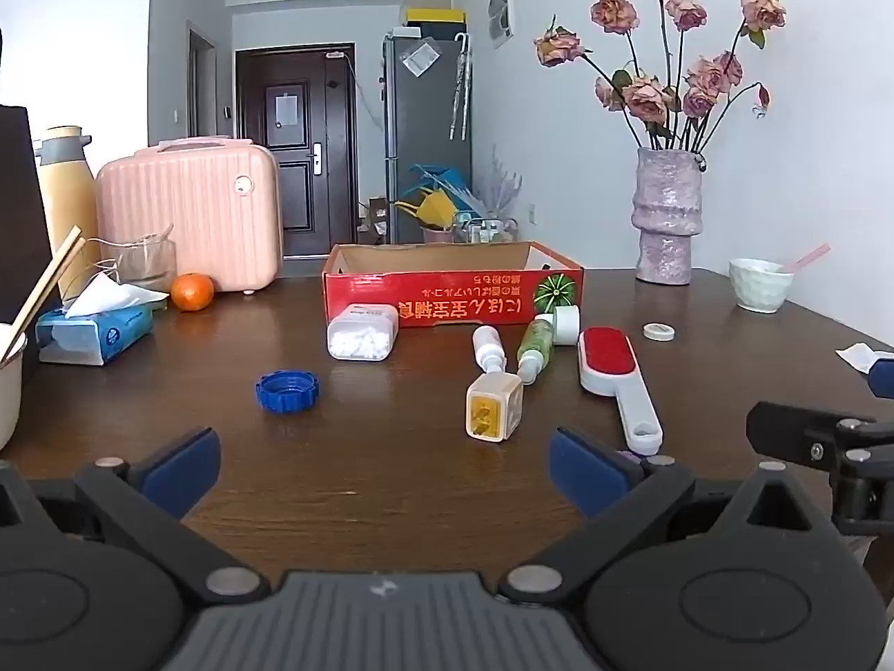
Input: Identify the one closer to the camera: the green bottle at [534, 347] or the cream plug adapter.
Output: cream plug adapter
Input: Identify the one closer to the camera: the red-and-white lint brush or the small cup.
Output: red-and-white lint brush
Input: Identify the one closer to the camera: the white lid or the blue cap.
Output: blue cap
Input: Identify the one closer to the camera: the pink case or the tissue pack.
Output: tissue pack
Input: Identify the one closer to the camera: the white bottle at [487, 345] or the red cardboard box.
Output: white bottle
